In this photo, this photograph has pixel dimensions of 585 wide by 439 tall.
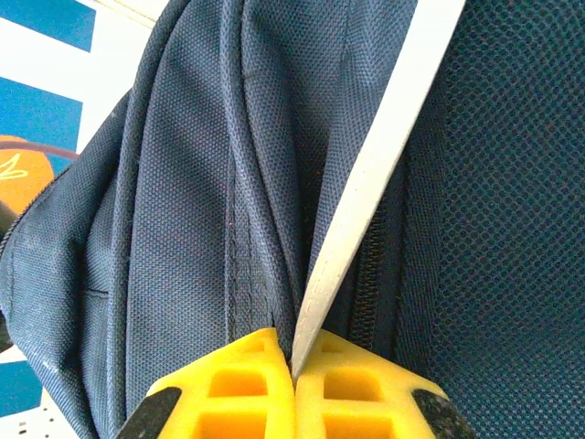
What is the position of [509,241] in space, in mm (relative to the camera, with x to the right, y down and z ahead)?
(57, 6, 91)

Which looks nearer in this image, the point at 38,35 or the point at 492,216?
the point at 492,216

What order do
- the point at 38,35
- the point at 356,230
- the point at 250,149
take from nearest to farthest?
the point at 356,230
the point at 250,149
the point at 38,35

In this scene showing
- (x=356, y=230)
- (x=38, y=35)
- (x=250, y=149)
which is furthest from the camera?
(x=38, y=35)

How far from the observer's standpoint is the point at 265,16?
92 mm

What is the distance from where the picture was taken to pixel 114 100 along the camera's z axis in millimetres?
796

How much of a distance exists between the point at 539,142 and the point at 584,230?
26mm

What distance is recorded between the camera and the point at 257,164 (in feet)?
0.290

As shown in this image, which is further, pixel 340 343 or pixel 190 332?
pixel 190 332

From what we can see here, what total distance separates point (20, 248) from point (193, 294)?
71 mm

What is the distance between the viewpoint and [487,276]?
0.093 metres

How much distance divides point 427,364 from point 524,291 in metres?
0.032

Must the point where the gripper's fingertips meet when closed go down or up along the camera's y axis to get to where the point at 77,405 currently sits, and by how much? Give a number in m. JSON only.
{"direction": "down", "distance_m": 0.030}

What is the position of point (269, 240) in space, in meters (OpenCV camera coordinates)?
(-0.005, 0.005, 0.086)

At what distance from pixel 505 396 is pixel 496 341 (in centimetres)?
1.5

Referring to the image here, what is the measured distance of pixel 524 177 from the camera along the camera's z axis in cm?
9.0

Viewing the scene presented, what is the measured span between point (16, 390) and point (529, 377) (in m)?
0.880

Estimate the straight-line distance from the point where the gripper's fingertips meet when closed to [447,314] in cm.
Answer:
4.1

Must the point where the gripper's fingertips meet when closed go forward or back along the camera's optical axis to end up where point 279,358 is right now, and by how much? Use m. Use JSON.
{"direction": "back", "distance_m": 0.020}

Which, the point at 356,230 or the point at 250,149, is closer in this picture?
the point at 356,230

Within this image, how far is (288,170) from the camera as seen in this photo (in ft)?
0.289

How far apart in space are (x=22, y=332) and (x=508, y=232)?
15.7 centimetres

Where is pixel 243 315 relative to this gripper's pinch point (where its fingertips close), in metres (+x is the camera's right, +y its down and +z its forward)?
(-0.014, -0.008, 0.002)

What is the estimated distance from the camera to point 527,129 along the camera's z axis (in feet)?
0.295

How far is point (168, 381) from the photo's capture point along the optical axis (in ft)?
0.213

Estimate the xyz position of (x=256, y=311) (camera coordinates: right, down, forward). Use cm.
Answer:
(-0.9, 2.5, 9.5)

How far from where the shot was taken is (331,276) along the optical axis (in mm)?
71
